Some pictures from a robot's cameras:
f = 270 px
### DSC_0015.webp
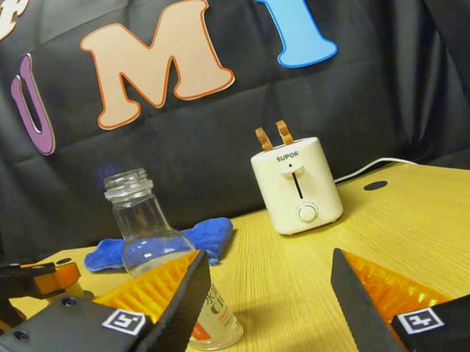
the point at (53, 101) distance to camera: 61.8 cm
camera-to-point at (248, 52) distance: 57.9 cm
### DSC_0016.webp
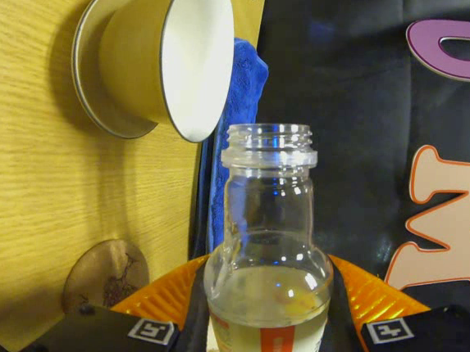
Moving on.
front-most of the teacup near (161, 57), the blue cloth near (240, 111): The teacup
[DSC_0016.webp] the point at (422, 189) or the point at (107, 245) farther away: The point at (422, 189)
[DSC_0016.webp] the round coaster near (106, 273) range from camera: 17.9 cm
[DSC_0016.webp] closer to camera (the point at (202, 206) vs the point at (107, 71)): The point at (107, 71)
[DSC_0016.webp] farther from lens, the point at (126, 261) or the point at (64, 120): The point at (126, 261)
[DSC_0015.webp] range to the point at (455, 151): 56.4 cm
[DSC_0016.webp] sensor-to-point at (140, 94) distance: 11.7 cm
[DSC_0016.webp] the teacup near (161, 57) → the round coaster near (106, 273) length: 18.2 cm
